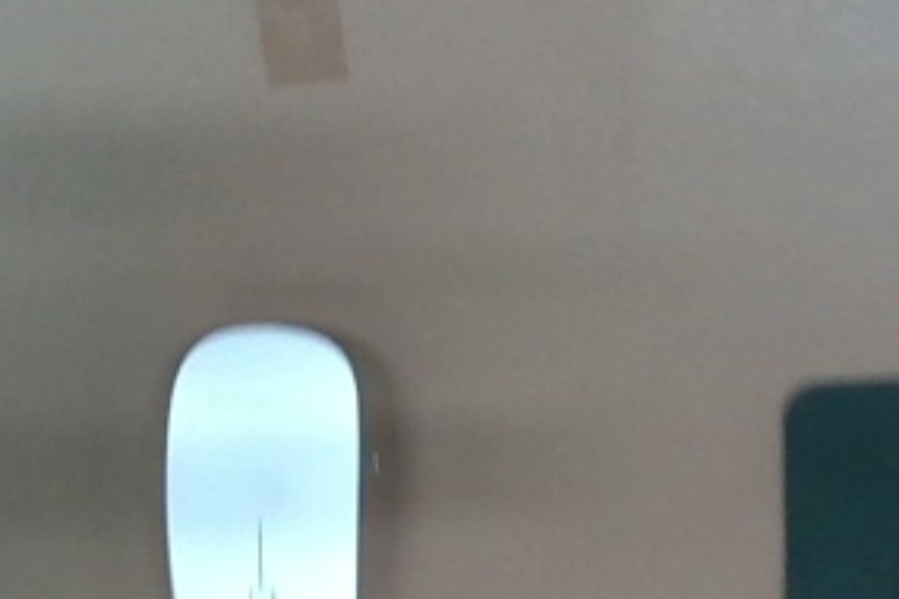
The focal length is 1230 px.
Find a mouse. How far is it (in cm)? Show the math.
Pixel: (266, 499)
Endpoints: (165, 499), (361, 499)
Span in pixels = 361 - 165 = 196 px
Actual span: about 6.1 cm
Distance = focal length * actual span / span in pixels = 1230 * 6.1 / 196 = 38.3 cm
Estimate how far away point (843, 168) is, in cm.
37.8
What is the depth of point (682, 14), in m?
0.365
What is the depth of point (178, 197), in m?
0.373
